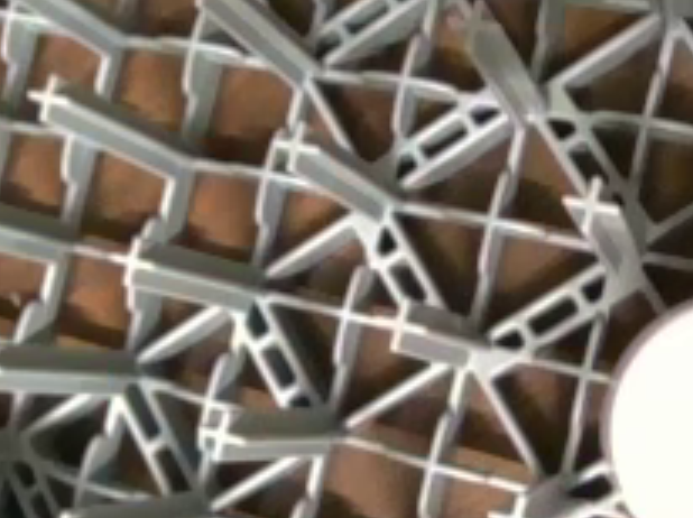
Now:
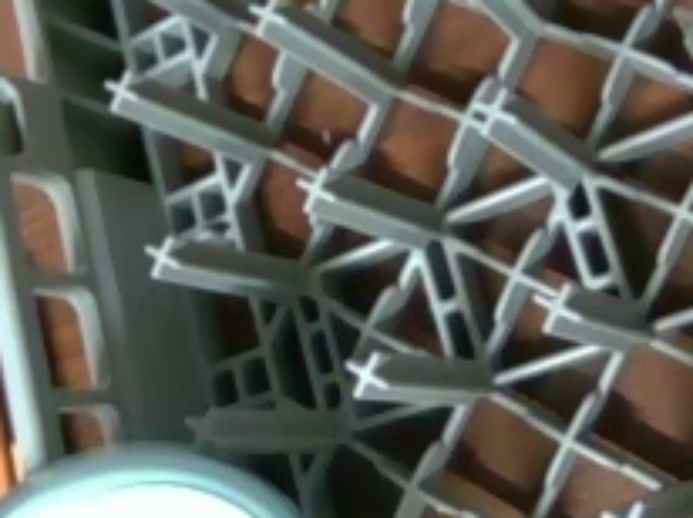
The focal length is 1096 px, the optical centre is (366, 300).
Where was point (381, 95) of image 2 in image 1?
[55, 253]
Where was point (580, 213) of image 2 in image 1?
[259, 332]
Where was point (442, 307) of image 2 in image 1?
[150, 446]
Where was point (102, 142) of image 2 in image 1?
out of view
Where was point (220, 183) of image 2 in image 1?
out of view
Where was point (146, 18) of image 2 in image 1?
out of view
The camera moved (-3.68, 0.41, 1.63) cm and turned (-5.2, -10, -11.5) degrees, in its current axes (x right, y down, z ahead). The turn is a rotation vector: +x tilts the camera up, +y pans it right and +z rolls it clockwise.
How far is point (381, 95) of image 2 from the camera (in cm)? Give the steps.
Same point in image 1: (55, 253)
Lens distortion: small
Corrected for the turn = (55, 253) rotated by (5.2, 10, 11.5) degrees = (276, 115)
Parallax in x = 276 - 381 = -105 px
Pixels from centre = 276 - 366 = -90 px
Depth = (focal length × move right - pixels from centre × move ahead) / parallax = (1096 × (-3.68) - (-90) × 1.63) / (-105) = (-4033.28 - (-146.7)) / (-105) = -3886.58 / (-105) = 37.0 cm
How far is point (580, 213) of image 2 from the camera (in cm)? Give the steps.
Same point in image 1: (259, 332)
Lens distortion: small
Corrected for the turn = (259, 332) rotated by (5.2, 10, 11.5) degrees = (455, 230)
Parallax in x = 455 - 580 = -125 px
Pixels from centre = 455 - 366 = 89 px
Depth = (focal length × move right - pixels from centre × move ahead) / parallax = (1096 × (-3.68) - 89 × 1.63) / (-125) = (-4033.28 - 145.07) / (-125) = -4178.35 / (-125) = 33.4 cm
